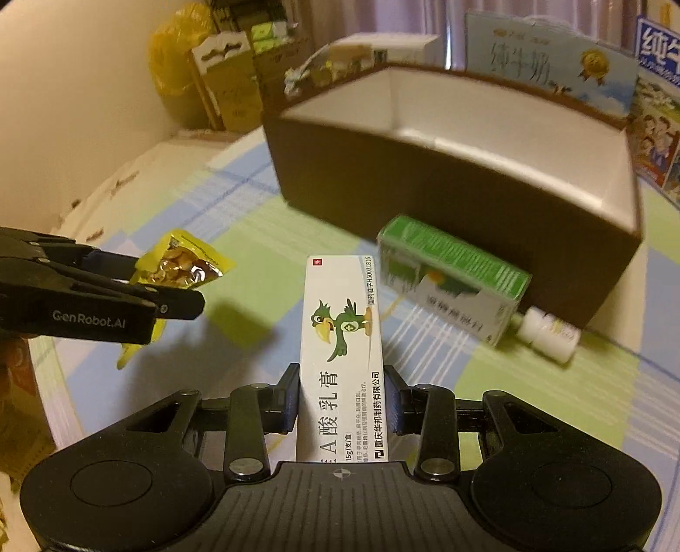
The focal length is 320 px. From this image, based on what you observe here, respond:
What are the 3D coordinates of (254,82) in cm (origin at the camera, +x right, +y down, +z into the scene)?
(-30.9, -71.0, 101.2)

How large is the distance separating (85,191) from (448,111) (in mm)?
1575

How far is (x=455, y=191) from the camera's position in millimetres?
210

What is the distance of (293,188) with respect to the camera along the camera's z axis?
0.342 meters

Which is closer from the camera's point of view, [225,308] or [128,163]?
[225,308]

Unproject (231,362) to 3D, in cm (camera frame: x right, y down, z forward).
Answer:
(-8.7, 6.9, 24.6)

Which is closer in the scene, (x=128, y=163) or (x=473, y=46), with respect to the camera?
(x=473, y=46)

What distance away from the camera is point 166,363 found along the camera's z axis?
25.1 centimetres

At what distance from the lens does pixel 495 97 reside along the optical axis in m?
0.339

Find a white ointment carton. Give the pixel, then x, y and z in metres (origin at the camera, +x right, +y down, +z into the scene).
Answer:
(342, 342), at (0.001, 0.028, 0.135)

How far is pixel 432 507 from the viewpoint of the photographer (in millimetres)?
44

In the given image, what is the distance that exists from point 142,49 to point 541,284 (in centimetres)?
175.9

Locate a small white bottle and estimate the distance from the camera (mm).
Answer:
(548,333), 201 mm

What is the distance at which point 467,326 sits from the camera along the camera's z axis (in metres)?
0.231

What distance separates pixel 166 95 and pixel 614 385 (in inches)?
72.49

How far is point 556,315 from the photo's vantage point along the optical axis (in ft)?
0.692

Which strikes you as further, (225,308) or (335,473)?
(225,308)

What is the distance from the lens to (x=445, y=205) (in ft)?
0.734

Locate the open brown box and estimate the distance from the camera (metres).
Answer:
(452, 184), 0.208 metres

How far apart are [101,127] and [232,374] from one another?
1557 millimetres

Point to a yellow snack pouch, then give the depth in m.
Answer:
(183, 265), 0.197 m
